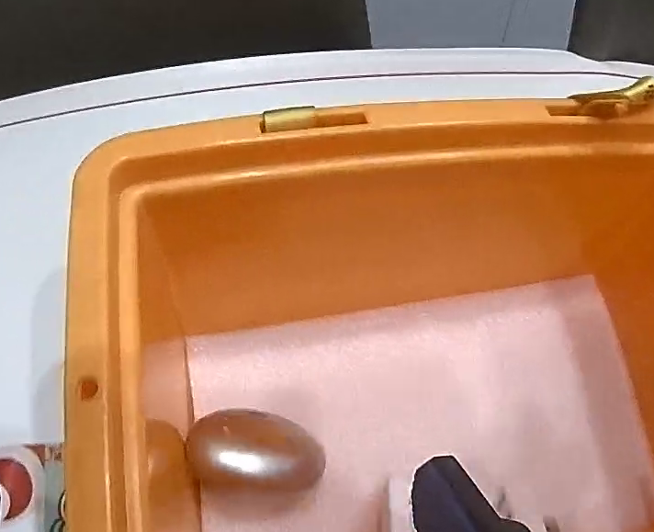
Which of these is closer to the viewer: point (332, 413) or point (88, 149)? point (332, 413)
Which of these is closer to the viewer: point (447, 396) or point (169, 183)? point (169, 183)
What's the camera's distance to point (585, 408), in inches? Digits only. 11.5
